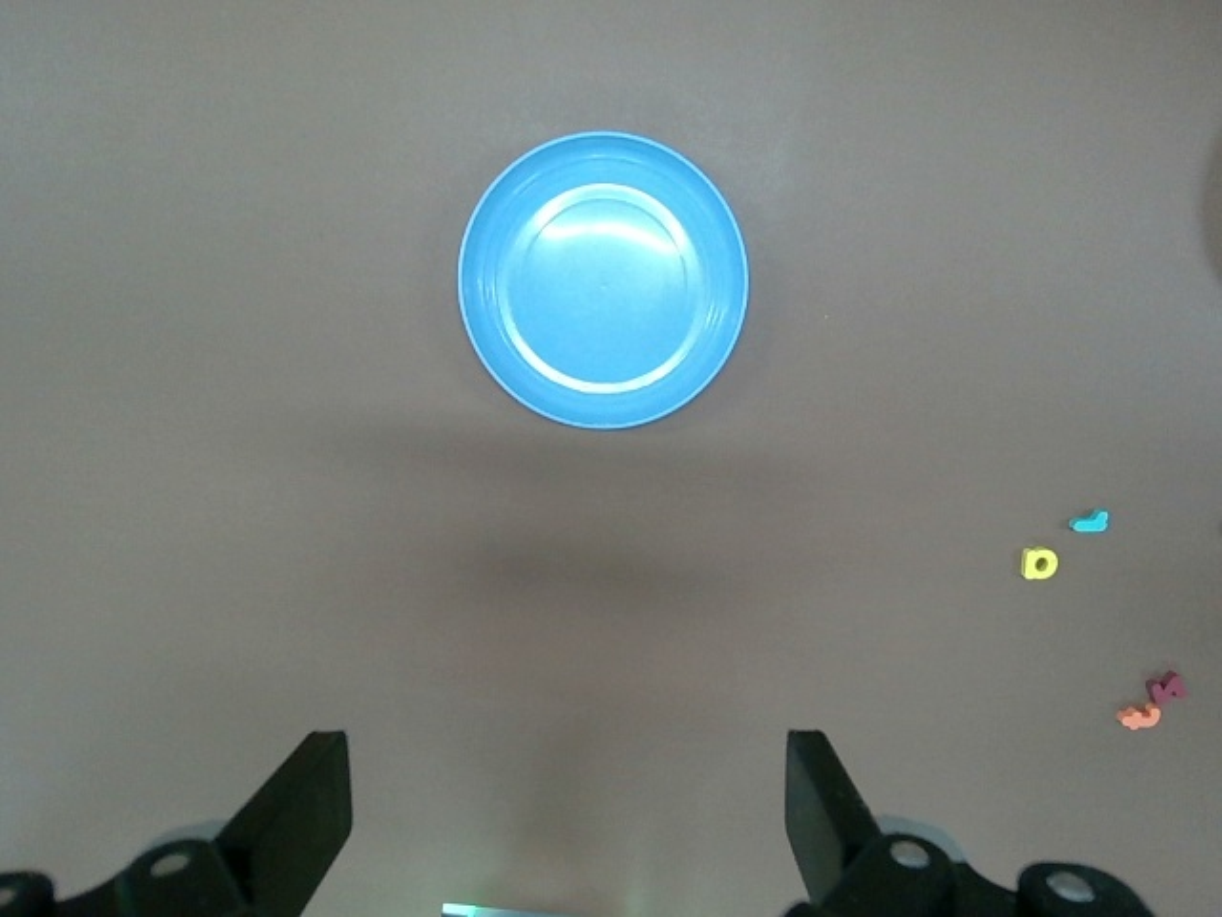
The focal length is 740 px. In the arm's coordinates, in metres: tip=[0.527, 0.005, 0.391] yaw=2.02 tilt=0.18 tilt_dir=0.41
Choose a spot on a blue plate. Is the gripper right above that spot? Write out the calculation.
Blue plate: pixel (606, 279)
Where the gripper would land: (605, 415)
Offset right in the image: about 0.003 m
Offset up in the image: about 0.093 m
Image right, in the arm's axes = (cos(yaw), sin(yaw)) = (cos(2.02), sin(2.02)) = (-0.434, 0.901)
Image up, in the arm's axes = (-sin(yaw), cos(yaw)) = (-0.901, -0.434)
Move = offset right * image right + offset up * image up = 0.003 * (-0.434, 0.901) + 0.093 * (-0.901, -0.434) = (-0.085, -0.038) m
New position = tip + move = (0.527, 0.005) + (-0.085, -0.038) = (0.442, -0.033) m
Distance to move = sqrt((-0.085)^2 + (-0.038)^2) = 0.093 m
Lined up (within 0.02 m)? 0.093 >= 0.02, so no
